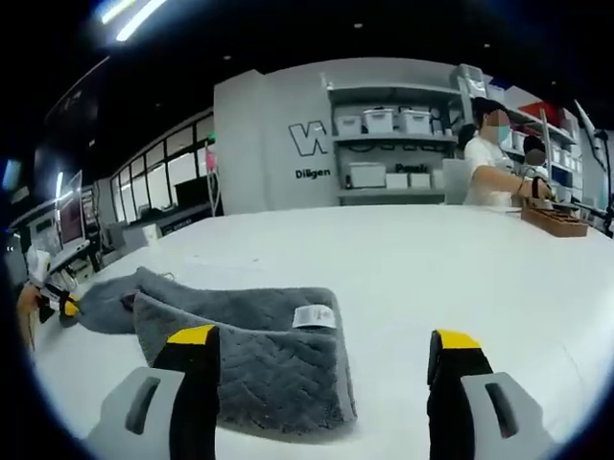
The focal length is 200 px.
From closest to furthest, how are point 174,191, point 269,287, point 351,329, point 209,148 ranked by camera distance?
point 351,329
point 269,287
point 209,148
point 174,191

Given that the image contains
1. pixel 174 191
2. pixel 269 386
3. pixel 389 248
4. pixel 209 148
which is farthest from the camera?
pixel 174 191

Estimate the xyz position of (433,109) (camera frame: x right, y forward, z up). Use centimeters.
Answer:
(151.7, 194.7, 170.2)

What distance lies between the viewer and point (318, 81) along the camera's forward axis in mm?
2105

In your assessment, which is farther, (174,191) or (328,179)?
(174,191)

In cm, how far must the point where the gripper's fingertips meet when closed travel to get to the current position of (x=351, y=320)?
11.5

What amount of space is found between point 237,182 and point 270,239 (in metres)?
2.373

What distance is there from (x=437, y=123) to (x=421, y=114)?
0.793 meters

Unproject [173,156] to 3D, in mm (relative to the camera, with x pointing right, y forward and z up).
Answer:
(-3114, 3303, 1782)

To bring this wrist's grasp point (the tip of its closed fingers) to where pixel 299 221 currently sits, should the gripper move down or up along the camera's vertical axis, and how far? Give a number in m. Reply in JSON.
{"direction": "up", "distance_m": 0.119}

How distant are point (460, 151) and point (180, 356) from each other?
2.952 metres

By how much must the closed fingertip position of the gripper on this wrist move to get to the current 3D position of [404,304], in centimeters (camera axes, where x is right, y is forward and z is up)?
(10.4, 11.6, -3.1)

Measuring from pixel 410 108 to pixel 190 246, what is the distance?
2.748 metres

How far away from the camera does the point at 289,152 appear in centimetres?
249.6

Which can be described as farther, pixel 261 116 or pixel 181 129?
pixel 181 129

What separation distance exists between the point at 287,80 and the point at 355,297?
297.8 centimetres

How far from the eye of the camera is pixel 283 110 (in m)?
2.304

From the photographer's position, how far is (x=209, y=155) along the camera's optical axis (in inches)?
91.54

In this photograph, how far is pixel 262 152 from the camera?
246.4 cm

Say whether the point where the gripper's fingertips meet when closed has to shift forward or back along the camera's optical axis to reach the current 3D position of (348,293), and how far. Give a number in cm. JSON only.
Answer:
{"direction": "forward", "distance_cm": 15.8}

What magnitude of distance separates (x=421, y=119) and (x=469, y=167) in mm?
1122

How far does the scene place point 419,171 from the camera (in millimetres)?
2268

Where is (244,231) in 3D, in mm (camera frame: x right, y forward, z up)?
(-265, 703, 28)

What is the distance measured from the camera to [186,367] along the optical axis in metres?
0.063

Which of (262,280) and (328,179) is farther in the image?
(328,179)

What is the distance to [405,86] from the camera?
4.791 ft

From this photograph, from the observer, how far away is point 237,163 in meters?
2.512
